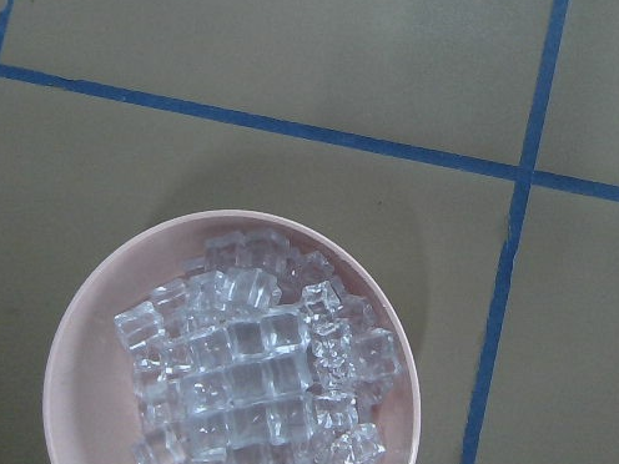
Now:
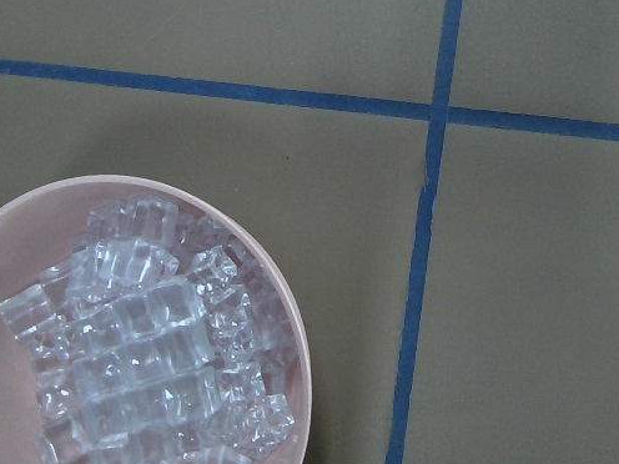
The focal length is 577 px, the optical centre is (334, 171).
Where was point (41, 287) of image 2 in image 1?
[153, 305]
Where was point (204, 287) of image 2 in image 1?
[310, 318]
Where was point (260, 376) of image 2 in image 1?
[353, 404]
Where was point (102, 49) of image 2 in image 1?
[215, 87]
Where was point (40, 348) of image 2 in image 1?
[144, 361]
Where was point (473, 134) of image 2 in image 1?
[555, 197]
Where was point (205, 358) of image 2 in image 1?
[306, 384]
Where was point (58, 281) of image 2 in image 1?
[170, 300]
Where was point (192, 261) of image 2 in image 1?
[302, 293]
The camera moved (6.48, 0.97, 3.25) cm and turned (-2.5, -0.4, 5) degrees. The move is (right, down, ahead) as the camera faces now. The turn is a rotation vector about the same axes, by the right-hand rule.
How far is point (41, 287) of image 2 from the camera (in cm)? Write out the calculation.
Same point in image 1: (153, 305)
Lens distortion: small
With the camera's turn undone = (153, 305) rotated by (2.5, 0.4, -5) degrees = (170, 293)
Parallax in x = 170 − 41 = 129 px
Pixels from centre = 170 − 334 = -164 px
Depth = (focal length × move right − pixels from centre × move ahead) / parallax = (577 × 6.48 − (-164) × 3.25) / 129 = (3738.96 − (-533)) / 129 = 4271.96 / 129 = 33.1 cm
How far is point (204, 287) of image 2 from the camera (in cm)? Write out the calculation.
Same point in image 1: (310, 318)
Lens distortion: small
With the camera's turn undone = (310, 318) rotated by (2.5, 0.4, -5) degrees = (326, 293)
Parallax in x = 326 − 204 = 122 px
Pixels from centre = 326 − 334 = -8 px
Depth = (focal length × move right − pixels from centre × move ahead) / parallax = (577 × 6.48 − (-8) × 3.25) / 122 = (3738.96 − (-26)) / 122 = 3764.96 / 122 = 30.9 cm
